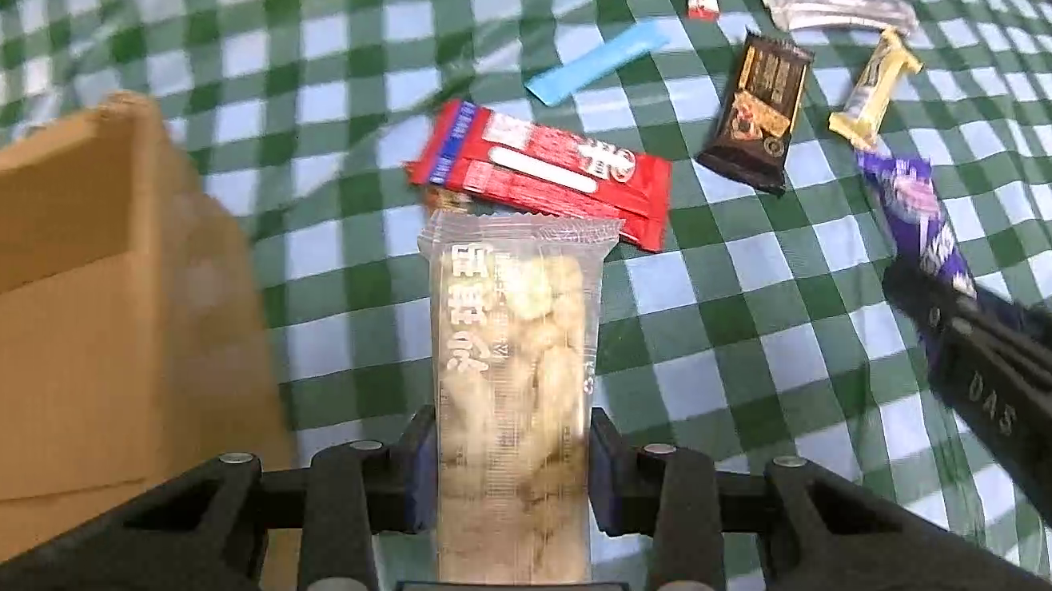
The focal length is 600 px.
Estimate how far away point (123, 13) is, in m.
0.323
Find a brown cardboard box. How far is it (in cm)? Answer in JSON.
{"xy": [81, 343], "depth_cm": 25.6}
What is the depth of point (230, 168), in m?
0.332
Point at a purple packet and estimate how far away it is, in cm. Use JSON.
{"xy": [925, 238], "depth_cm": 18.9}
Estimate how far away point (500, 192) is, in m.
0.304
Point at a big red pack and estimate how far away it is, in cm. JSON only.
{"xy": [503, 159], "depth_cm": 31.1}
